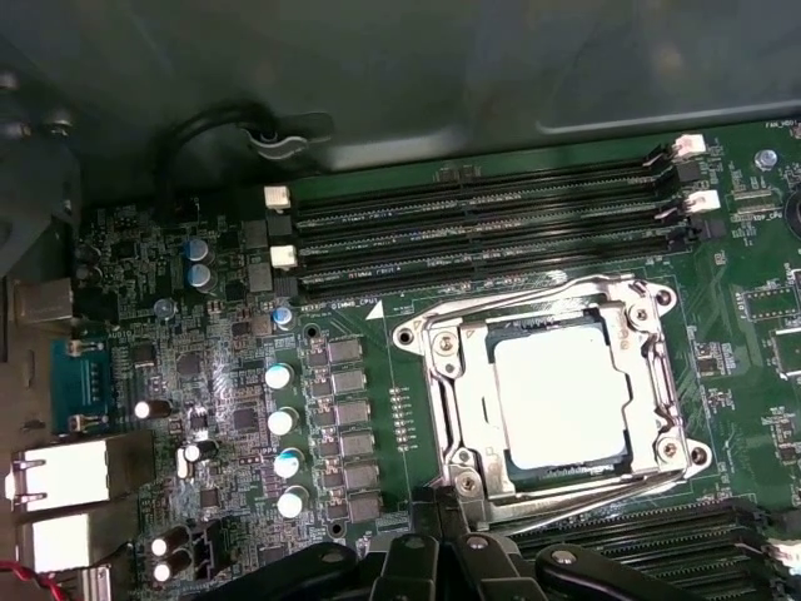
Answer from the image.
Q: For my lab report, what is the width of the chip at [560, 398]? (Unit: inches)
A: 1.7
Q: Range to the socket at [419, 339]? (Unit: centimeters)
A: 17.2
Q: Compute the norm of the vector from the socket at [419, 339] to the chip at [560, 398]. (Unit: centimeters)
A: 5.1
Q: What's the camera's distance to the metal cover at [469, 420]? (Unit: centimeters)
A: 16.5
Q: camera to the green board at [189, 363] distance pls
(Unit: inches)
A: 6.7
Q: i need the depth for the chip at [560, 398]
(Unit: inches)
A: 6.5
